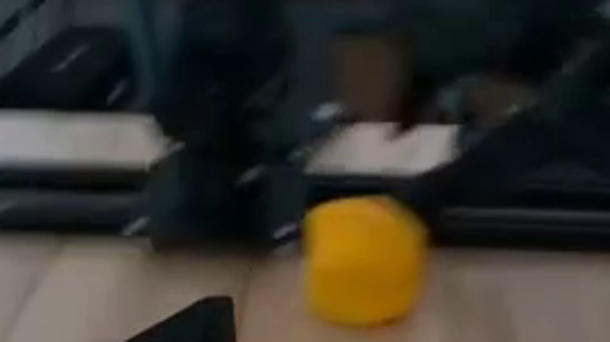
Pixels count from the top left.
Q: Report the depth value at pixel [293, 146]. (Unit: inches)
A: 22.8
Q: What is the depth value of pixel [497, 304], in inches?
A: 19.3
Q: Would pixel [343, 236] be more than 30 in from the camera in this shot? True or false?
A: False.
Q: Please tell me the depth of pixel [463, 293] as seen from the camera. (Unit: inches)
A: 19.7
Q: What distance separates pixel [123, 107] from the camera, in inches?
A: 92.6
